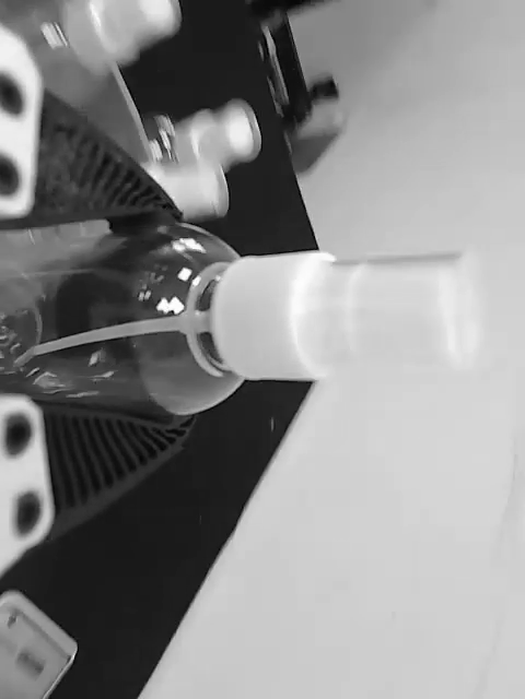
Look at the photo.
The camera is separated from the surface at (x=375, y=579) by 396mm.
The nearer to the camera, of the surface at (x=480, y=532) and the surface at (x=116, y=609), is the surface at (x=116, y=609).
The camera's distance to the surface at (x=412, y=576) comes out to 389mm.
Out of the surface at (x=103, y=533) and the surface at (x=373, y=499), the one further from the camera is the surface at (x=373, y=499).
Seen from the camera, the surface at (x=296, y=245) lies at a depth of 478mm.
